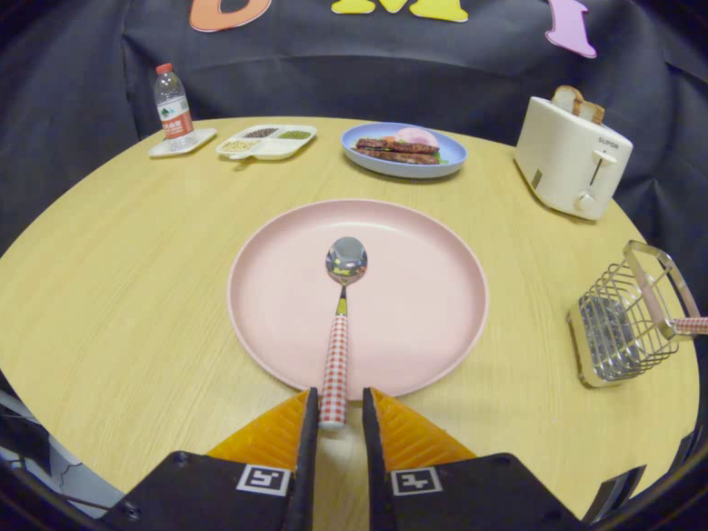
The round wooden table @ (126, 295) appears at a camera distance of 22.6cm.
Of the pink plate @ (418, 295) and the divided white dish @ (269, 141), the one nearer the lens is the pink plate.
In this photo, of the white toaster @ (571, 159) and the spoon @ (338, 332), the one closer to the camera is the spoon.
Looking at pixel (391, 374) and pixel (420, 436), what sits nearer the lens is pixel (420, 436).
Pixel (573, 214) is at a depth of 33.7cm.
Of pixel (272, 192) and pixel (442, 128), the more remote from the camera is pixel (442, 128).
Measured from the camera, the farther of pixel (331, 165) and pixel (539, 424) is pixel (331, 165).
